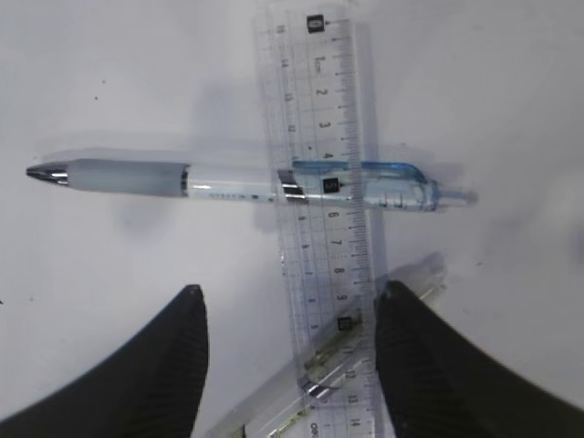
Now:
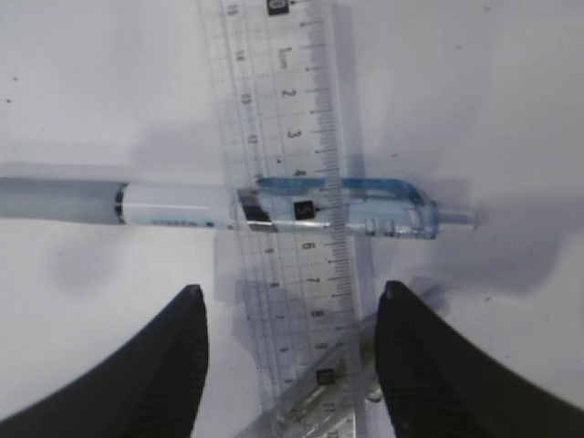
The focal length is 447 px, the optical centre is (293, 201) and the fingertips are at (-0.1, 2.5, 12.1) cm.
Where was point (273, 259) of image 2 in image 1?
[304, 225]
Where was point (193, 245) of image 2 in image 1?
[240, 214]
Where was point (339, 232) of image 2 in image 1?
[359, 203]
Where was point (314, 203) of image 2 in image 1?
[339, 180]
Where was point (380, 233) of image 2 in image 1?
[391, 205]
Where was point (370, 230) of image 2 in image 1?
[383, 202]
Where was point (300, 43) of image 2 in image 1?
[332, 53]
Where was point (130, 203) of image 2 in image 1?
[193, 179]
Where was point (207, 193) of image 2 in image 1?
[253, 173]
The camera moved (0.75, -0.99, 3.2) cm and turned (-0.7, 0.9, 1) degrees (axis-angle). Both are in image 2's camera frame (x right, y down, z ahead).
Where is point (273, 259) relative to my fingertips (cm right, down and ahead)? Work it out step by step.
Match in image 1: (304, 225)
Lens distortion: small
With the camera's turn undone = (304, 225) rotated by (0.7, -0.9, -1) degrees = (297, 219)
Disparity in y = 219 - 259 = -40 px
Pixels from centre = 219 - 201 = 18 px
Depth = (focal length × move down - pixels from centre × move ahead) / disparity = (447 × (-0.99) - 18 × 3.2) / (-40) = (-442.53 - 57.6) / (-40) = -500.13 / (-40) = 12.5 cm
Right of the camera = (x - centre x) × depth / focal length = (273 - 293) × 12.5 / 447 = -0.6 cm
Down from the camera = (y - centre y) × depth / focal length = (259 - 201) × 12.5 / 447 = 1.6 cm
From the fingertips = (right, down, depth) - fingertips = (-0.6, 1.6, 12.5) - (-0.1, 2.5, 12.1) = (-0.5, -0.9, 0.4) cm
Between the fingers? maybe
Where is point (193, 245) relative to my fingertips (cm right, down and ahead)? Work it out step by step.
Match in image 1: (240, 214)
Lens distortion: small
With the camera's turn undone = (240, 214) rotated by (0.7, -0.9, -1) degrees = (233, 210)
Disparity in x = 233 - 193 = 40 px
Pixels from centre = 233 - 293 = -60 px
Depth = (focal length × move right - pixels from centre × move ahead) / disparity = (447 × 0.75 - (-60) × 3.2) / 40 = (335.25 - (-192)) / 40 = 527.25 / 40 = 13.2 cm
Right of the camera = (x - centre x) × depth / focal length = (193 - 293) × 13.2 / 447 = -3.0 cm
Down from the camera = (y - centre y) × depth / focal length = (245 - 201) × 13.2 / 447 = 1.3 cm
From the fingertips = (right, down, depth) - fingertips = (-3.0, 1.3, 13.2) - (-0.1, 2.5, 12.1) = (-2.9, -1.2, 1.1) cm
Between the fingers? no
